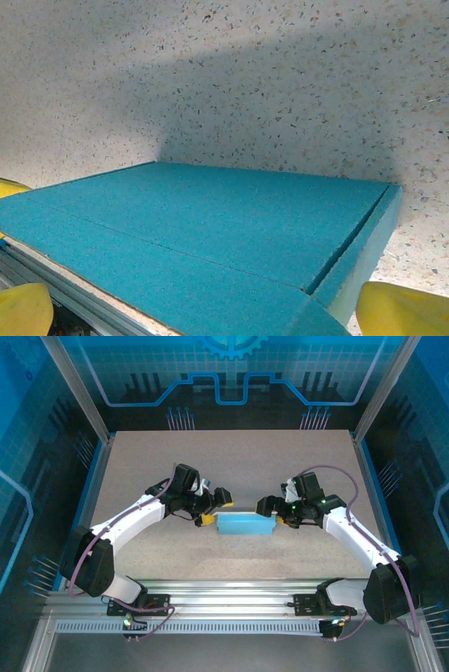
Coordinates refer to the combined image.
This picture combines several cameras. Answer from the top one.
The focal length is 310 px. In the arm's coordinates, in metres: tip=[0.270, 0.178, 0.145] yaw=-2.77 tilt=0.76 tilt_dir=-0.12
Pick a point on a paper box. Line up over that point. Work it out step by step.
Paper box: pixel (205, 237)
Going straight down, the gripper lands at: (202, 298)
Gap right in the picture ~ -0.015 m
Gap up in the picture ~ 0.012 m
Picture right, in the arm's axes = (cos(yaw), sin(yaw)) = (cos(-2.77), sin(-2.77)) = (-0.932, -0.363)
Picture up, in the arm's axes = (-sin(yaw), cos(yaw)) = (0.363, -0.932)
Move = gap right * picture right + gap up * picture up = -0.015 * (-0.932, -0.363) + 0.012 * (0.363, -0.932) = (0.018, -0.006) m
Goal = tip + move = (0.270, 0.178) + (0.018, -0.006) = (0.288, 0.172) m
Distance to move = sqrt(0.018**2 + (-0.006)**2) = 0.019 m
Already lined up (within 0.02 m)? 0.019 < 0.02, so yes
